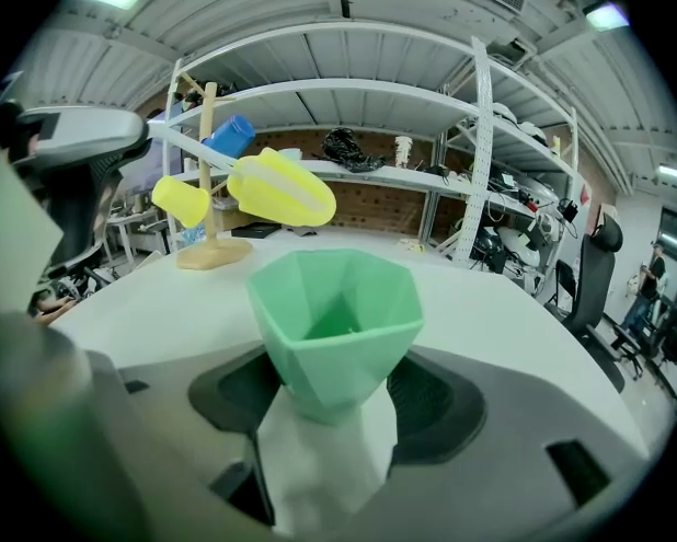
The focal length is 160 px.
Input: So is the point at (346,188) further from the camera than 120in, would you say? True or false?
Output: False.
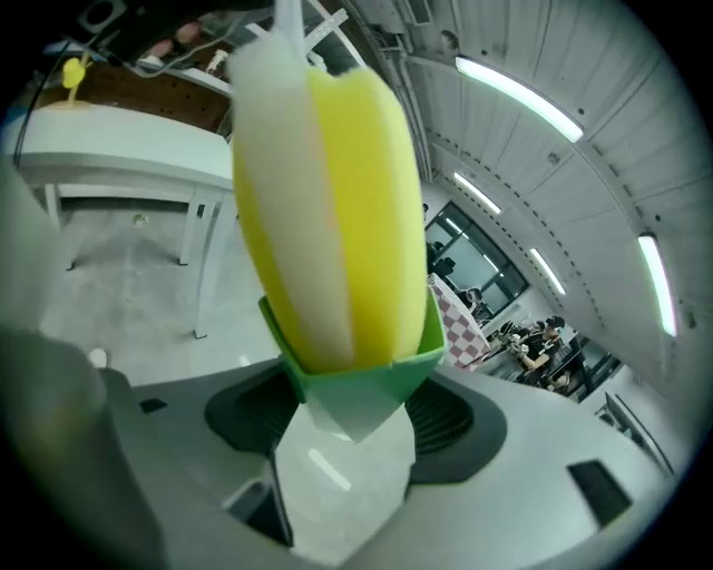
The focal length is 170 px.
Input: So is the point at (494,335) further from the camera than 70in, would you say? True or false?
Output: True.
